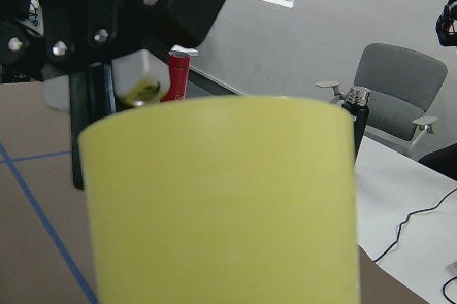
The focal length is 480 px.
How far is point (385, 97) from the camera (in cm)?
248.2
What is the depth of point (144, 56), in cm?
17.0
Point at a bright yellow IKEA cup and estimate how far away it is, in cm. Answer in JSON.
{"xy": [222, 206], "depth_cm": 11.0}
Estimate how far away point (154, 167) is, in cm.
11.3
